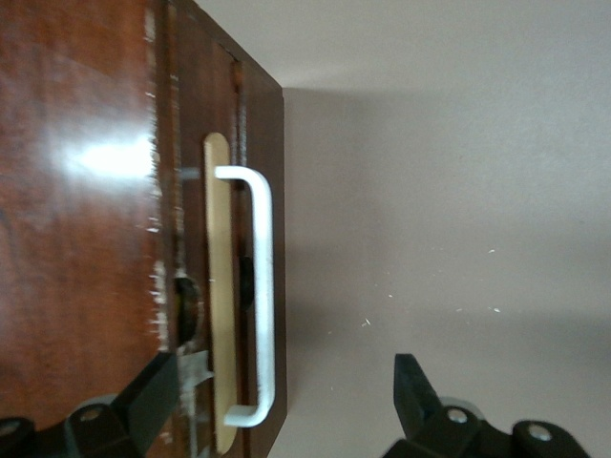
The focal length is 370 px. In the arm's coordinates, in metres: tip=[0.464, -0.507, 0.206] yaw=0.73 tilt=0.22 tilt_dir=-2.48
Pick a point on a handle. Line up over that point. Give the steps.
Handle: pixel (263, 286)
Going straight down, the gripper lands at: (345, 279)
Error right in the image ≈ -0.030 m
Error up in the image ≈ 0.025 m
Image right, in the arm's axes = (cos(yaw), sin(yaw)) = (cos(0.73), sin(0.73)) = (0.745, 0.667)
Image up, in the arm's axes = (-sin(yaw), cos(yaw)) = (-0.667, 0.745)
Move = error right × image right + error up × image up = -0.030 × (0.745, 0.667) + 0.025 × (-0.667, 0.745) = (-0.039, -0.001) m
Goal = tip + move = (0.464, -0.507) + (-0.039, -0.001) = (0.425, -0.508) m
Length of the move = √((-0.039)² + (-0.001)²) = 0.039 m
Lined up already (within 0.02 m)? 0.039 ≥ 0.02, so no
